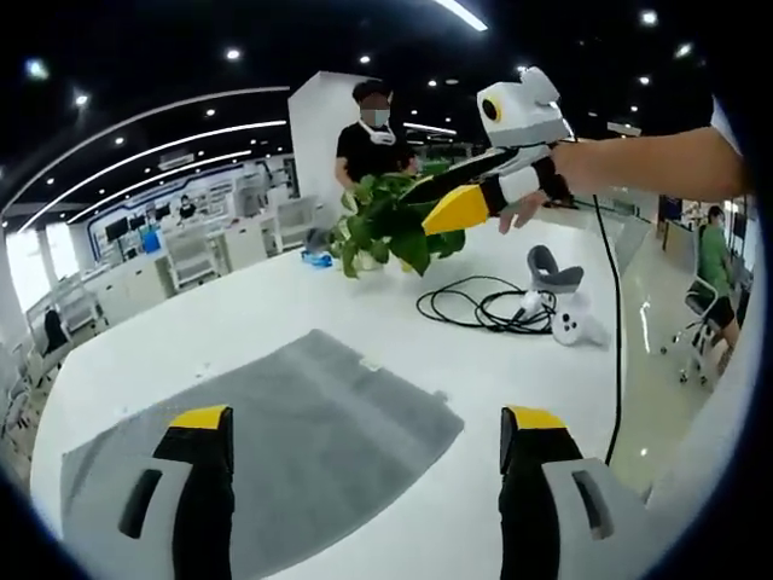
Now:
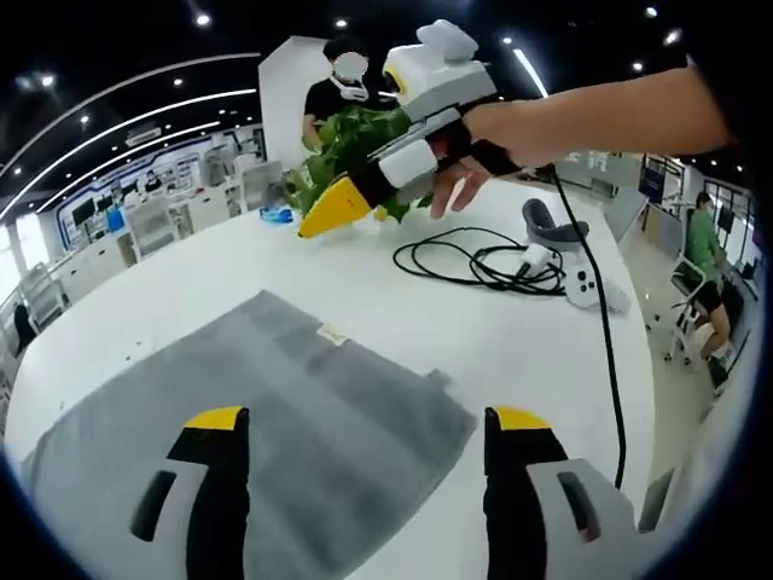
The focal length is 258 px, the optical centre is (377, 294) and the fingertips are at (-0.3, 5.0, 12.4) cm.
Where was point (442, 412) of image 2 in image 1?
[441, 417]
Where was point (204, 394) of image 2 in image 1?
[273, 404]
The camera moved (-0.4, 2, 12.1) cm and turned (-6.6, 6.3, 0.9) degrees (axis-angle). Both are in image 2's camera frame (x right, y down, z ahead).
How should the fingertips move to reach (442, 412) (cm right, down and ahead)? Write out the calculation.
Same point in image 1: (441, 417)
Lens distortion: too large to triangulate
Depth by eye ≈ 19.9 cm
Right of the camera ≈ 5.6 cm
Down from the camera ≈ 10.1 cm
From the fingertips = (right, down, depth) - fingertips = (5.6, 10.1, 19.9) - (-0.3, 5.0, 12.4) = (5.9, 5.1, 7.5) cm
Between the fingers? no
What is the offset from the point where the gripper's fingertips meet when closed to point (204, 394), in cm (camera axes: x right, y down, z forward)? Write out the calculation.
Same point in image 1: (273, 404)
Lens distortion: too large to triangulate
Depth by eye ≈ 21.1 cm
Right of the camera ≈ -18.2 cm
Down from the camera ≈ 10.5 cm
From the fingertips = (right, down, depth) - fingertips = (-18.2, 10.5, 21.1) - (-0.3, 5.0, 12.4) = (-17.9, 5.5, 8.7) cm
Between the fingers? no
